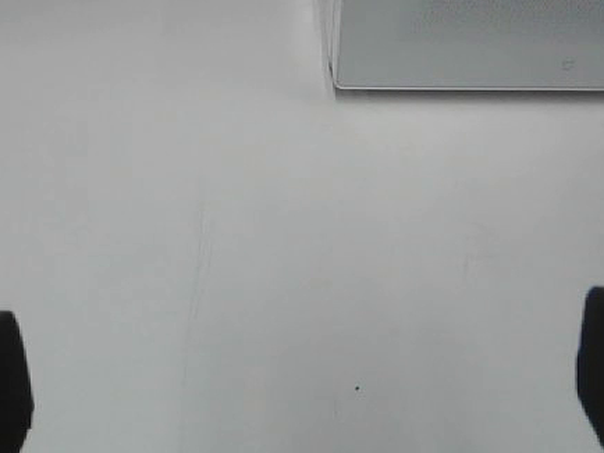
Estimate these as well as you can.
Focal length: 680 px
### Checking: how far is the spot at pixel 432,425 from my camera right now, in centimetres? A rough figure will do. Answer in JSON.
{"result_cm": 32}

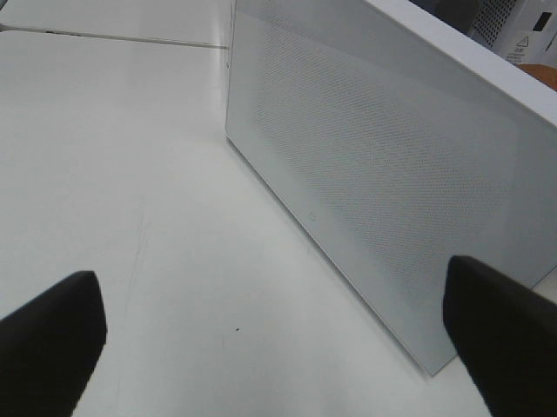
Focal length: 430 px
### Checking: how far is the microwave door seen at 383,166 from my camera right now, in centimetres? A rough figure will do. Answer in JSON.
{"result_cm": 27}

